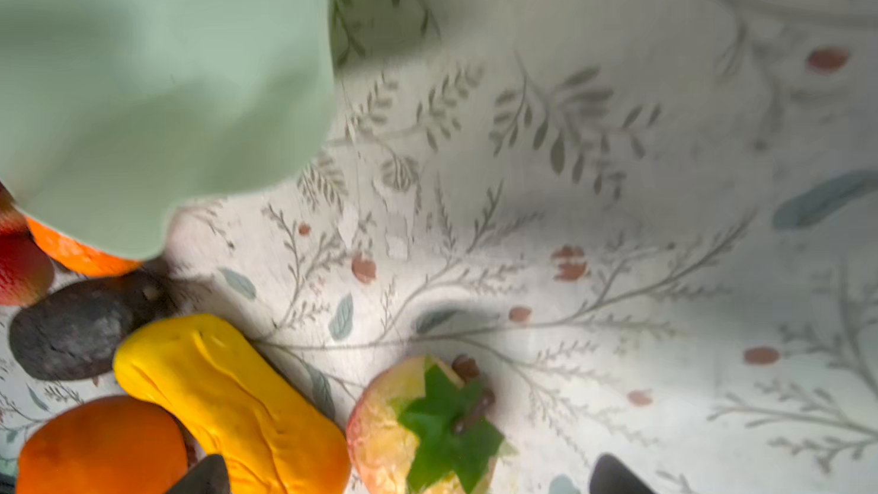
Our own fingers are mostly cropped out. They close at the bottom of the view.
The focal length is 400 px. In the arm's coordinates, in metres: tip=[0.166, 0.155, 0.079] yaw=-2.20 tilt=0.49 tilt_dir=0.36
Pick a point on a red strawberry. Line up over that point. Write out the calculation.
Red strawberry: at (6, 272)
Spot straight below the gripper: (451, 402)
Error right in the image ≈ -0.259 m
Error up in the image ≈ 0.013 m
Image right, in the arm's axes = (cos(yaw), sin(yaw)) = (cos(-2.20), sin(-2.20)) = (-0.589, -0.808)
Image up, in the arm's axes = (-sin(yaw), cos(yaw)) = (0.808, -0.589)
Move = error right × image right + error up × image up = -0.259 × (-0.589, -0.808) + 0.013 × (0.808, -0.589) = (0.163, 0.202) m
Target = tip + move = (0.166, 0.155) + (0.163, 0.202) = (0.329, 0.357) m
Distance to move = √(0.163² + 0.202²) = 0.260 m
Lined up to begin with (within 0.02 m)? 0.260 ≥ 0.02, so no
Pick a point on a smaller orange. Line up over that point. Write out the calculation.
Smaller orange: at (73, 257)
Spot straight below the gripper: (451, 402)
Error right in the image ≈ -0.170 m
Error up in the image ≈ 0.031 m
Image right, in the arm's axes = (cos(yaw), sin(yaw)) = (cos(-2.20), sin(-2.20)) = (-0.589, -0.808)
Image up, in the arm's axes = (-sin(yaw), cos(yaw)) = (0.808, -0.589)
Move = error right × image right + error up × image up = -0.170 × (-0.589, -0.808) + 0.031 × (0.808, -0.589) = (0.125, 0.119) m
Target = tip + move = (0.166, 0.155) + (0.125, 0.119) = (0.291, 0.274) m
Distance to move = √(0.125² + 0.119²) = 0.173 m
Lined up to begin with (within 0.02 m)? 0.173 ≥ 0.02, so no
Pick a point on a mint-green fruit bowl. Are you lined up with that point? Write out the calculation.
Mint-green fruit bowl: at (117, 53)
Spot straight below the gripper: (451, 402)
Error right in the image ≈ -0.165 m
Error up in the image ≈ 0.115 m
Image right, in the arm's axes = (cos(yaw), sin(yaw)) = (cos(-2.20), sin(-2.20)) = (-0.589, -0.808)
Image up, in the arm's axes = (-sin(yaw), cos(yaw)) = (0.808, -0.589)
Move = error right × image right + error up × image up = -0.165 × (-0.589, -0.808) + 0.115 × (0.808, -0.589) = (0.190, 0.066) m
Target = tip + move = (0.166, 0.155) + (0.190, 0.066) = (0.356, 0.221) m
Distance to move = √(0.190² + 0.066²) = 0.201 m
Lined up (within 0.02 m)? 0.201 ≥ 0.02, so no
